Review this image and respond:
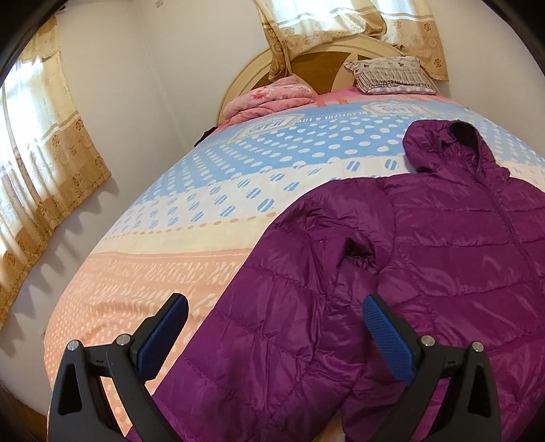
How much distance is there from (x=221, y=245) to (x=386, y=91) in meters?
1.328

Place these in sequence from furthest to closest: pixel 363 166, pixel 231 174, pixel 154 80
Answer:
pixel 154 80 > pixel 231 174 > pixel 363 166

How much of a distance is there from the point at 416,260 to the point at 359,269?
6.7 centimetres

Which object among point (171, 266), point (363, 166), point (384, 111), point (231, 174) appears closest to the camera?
point (171, 266)

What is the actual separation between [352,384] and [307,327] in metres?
0.058

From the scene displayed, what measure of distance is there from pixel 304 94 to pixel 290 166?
930mm

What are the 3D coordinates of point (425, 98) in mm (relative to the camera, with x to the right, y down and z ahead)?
(836, -750, 748)

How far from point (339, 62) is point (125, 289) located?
1.729 m

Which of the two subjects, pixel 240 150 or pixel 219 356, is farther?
pixel 240 150

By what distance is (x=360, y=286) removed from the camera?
0.465 ft

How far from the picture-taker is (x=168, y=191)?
0.557 m

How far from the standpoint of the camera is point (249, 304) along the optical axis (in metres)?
0.187

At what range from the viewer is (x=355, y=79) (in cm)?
114.9

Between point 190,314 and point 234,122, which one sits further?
point 234,122

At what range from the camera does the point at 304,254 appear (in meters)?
0.201

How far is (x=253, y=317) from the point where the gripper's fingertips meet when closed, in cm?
6.3

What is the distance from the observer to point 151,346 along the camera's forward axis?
6.5cm

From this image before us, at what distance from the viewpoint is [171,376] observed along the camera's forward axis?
0.150 metres

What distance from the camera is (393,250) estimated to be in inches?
7.00

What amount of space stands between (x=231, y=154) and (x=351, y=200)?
0.511 metres

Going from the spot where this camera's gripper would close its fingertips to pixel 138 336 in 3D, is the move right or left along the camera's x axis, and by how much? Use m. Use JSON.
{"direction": "left", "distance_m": 0.056}

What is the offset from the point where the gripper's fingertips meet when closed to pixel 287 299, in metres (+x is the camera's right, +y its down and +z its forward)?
(0.012, 0.021, 0.044)

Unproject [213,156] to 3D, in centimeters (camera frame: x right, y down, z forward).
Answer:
(-21.6, -27.5, 69.3)

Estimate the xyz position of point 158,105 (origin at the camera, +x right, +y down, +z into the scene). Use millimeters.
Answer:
(-1107, -1229, 1509)

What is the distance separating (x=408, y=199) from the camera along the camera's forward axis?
0.717ft

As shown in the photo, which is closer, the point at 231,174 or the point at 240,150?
the point at 231,174

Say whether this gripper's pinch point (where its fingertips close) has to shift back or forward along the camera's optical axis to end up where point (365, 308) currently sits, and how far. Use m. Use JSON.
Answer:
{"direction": "back", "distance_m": 0.023}
